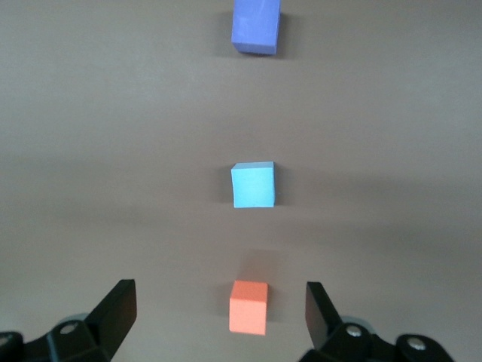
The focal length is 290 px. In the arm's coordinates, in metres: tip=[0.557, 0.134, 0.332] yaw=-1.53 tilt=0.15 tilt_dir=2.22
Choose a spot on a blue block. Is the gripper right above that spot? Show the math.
Blue block: pixel (254, 185)
Going straight down, the gripper lands at: (256, 185)
Error right in the image ≈ -0.004 m
Error up in the image ≈ 0.001 m
Image right, in the arm's axes = (cos(yaw), sin(yaw)) = (cos(-1.53), sin(-1.53)) = (0.041, -0.999)
Image up, in the arm's axes = (-sin(yaw), cos(yaw)) = (0.999, 0.041)
Move = error right × image right + error up × image up = -0.004 × (0.041, -0.999) + 0.001 × (0.999, 0.041) = (0.001, 0.004) m
Target = tip + move = (0.557, 0.134) + (0.001, 0.004) = (0.558, 0.138) m
Distance to move = √(0.001² + 0.004²) = 0.004 m
Lined up (within 0.02 m)? 0.004 < 0.02, so yes
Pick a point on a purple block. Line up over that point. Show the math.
Purple block: pixel (256, 26)
Going straight down, the gripper lands at: (256, 185)
Error right in the image ≈ 0.001 m
Error up in the image ≈ 0.217 m
Image right, in the arm's axes = (cos(yaw), sin(yaw)) = (cos(-1.53), sin(-1.53)) = (0.041, -0.999)
Image up, in the arm's axes = (-sin(yaw), cos(yaw)) = (0.999, 0.041)
Move = error right × image right + error up × image up = 0.001 × (0.041, -0.999) + 0.217 × (0.999, 0.041) = (0.217, 0.008) m
Target = tip + move = (0.557, 0.134) + (0.217, 0.008) = (0.774, 0.142) m
Distance to move = √(0.217² + 0.008²) = 0.217 m
Lined up to begin with (within 0.02 m)? 0.217 ≥ 0.02, so no
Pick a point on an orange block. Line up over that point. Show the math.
Orange block: pixel (248, 308)
Going straight down, the gripper lands at: (256, 185)
Error right in the image ≈ -0.014 m
Error up in the image ≈ -0.212 m
Image right, in the arm's axes = (cos(yaw), sin(yaw)) = (cos(-1.53), sin(-1.53)) = (0.041, -0.999)
Image up, in the arm's axes = (-sin(yaw), cos(yaw)) = (0.999, 0.041)
Move = error right × image right + error up × image up = -0.014 × (0.041, -0.999) + (-0.212) × (0.999, 0.041) = (-0.212, 0.005) m
Target = tip + move = (0.557, 0.134) + (-0.212, 0.005) = (0.345, 0.139) m
Distance to move = √((-0.212)² + 0.005²) = 0.212 m
Lined up to begin with (within 0.02 m)? 0.212 ≥ 0.02, so no
